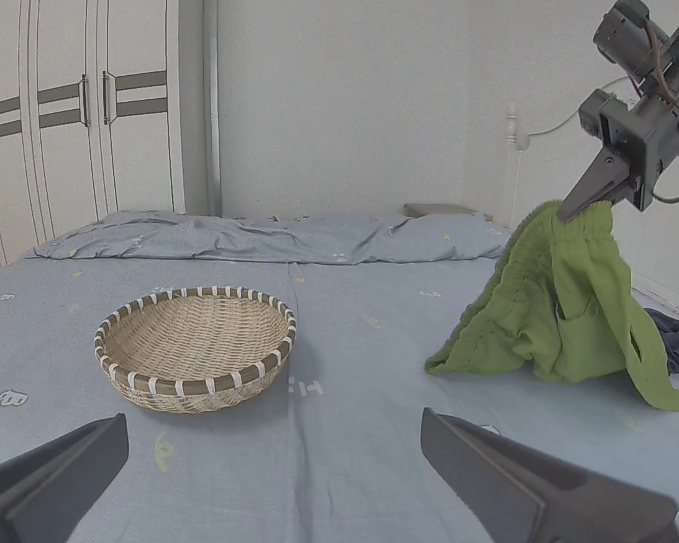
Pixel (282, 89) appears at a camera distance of 1.66 m.
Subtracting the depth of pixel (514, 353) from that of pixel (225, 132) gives 1.25 m.
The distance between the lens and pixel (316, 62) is 1.64 m.
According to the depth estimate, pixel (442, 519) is 0.26 m from the camera.
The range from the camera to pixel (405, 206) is 1.96 m.
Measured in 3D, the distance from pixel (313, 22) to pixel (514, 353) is 1.93 m.
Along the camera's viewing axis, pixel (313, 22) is 1.55 m out.
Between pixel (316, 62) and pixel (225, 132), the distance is 0.66 m.
